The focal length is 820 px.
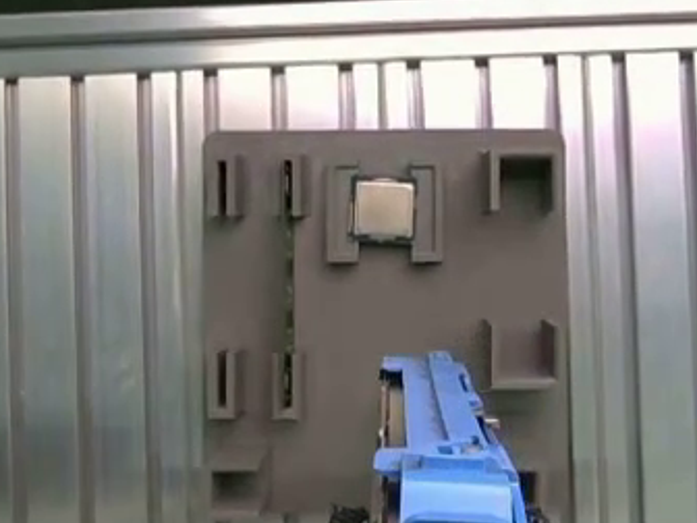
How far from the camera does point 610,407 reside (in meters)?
0.471

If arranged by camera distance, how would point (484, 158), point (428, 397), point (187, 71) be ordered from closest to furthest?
point (428, 397), point (484, 158), point (187, 71)

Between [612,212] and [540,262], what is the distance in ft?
0.173

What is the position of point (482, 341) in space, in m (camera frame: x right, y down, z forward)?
(0.076, 0.044, 0.464)

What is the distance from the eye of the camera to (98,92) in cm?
48.2

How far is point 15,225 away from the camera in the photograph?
0.490m

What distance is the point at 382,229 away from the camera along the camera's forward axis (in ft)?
1.492

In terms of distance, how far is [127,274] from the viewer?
0.486 metres

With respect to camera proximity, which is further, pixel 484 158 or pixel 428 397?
pixel 484 158

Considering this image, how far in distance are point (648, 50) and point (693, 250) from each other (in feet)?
0.390

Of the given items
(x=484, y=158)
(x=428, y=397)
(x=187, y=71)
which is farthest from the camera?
(x=187, y=71)

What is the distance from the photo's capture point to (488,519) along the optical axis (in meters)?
0.125

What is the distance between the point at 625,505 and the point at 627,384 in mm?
69

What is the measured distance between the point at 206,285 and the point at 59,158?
0.115 meters

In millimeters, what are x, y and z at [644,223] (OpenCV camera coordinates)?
(171, -22, 465)

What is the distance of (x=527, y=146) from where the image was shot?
1.510ft

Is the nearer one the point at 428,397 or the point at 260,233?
the point at 428,397

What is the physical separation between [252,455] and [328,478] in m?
0.049

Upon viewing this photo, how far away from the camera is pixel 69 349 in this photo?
491 mm

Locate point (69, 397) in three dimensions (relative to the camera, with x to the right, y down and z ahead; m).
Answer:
(-0.162, 0.078, 0.493)

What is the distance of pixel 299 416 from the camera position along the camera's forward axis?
17.95 inches

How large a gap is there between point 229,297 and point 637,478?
25.6 cm
